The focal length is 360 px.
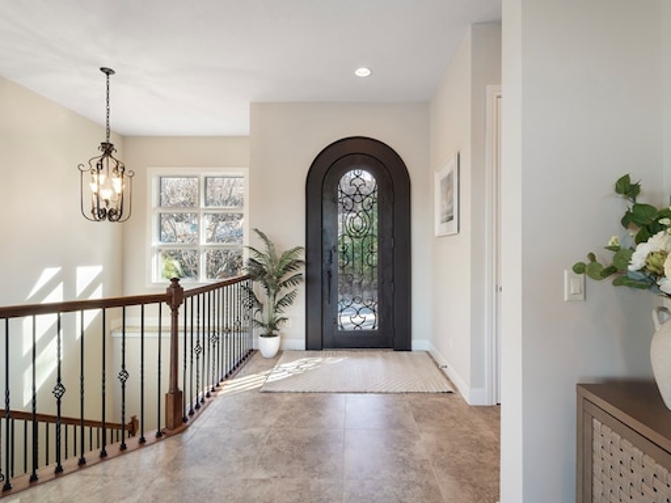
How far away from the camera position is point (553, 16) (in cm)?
126

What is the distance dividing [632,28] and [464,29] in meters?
1.73

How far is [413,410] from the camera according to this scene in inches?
101

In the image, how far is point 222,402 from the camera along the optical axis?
274cm

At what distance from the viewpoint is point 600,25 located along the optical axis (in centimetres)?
125

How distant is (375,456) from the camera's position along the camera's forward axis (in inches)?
79.1

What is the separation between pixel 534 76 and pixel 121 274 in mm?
5700

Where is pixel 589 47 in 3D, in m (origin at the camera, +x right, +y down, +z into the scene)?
(0.90, -0.72, 1.25)

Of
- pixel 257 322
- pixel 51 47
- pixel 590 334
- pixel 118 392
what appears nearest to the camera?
pixel 590 334

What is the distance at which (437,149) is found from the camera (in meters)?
3.77

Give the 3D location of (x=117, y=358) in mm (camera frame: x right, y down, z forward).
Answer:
(-3058, 1496, 5038)

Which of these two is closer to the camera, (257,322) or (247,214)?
(257,322)

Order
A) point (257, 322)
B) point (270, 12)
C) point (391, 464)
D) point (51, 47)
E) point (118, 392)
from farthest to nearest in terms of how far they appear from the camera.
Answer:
point (118, 392), point (257, 322), point (51, 47), point (270, 12), point (391, 464)

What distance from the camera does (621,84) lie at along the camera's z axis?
49.1 inches

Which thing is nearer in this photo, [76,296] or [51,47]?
[51,47]

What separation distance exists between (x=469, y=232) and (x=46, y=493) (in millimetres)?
2915

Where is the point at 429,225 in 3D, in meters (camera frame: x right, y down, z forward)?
(1.08, -0.30, 4.09)

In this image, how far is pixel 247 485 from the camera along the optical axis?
1.78m

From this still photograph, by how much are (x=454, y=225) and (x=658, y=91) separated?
71.5 inches

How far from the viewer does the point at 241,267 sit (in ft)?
17.6

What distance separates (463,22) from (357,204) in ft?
6.68

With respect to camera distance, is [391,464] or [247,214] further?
[247,214]

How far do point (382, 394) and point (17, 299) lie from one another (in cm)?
373
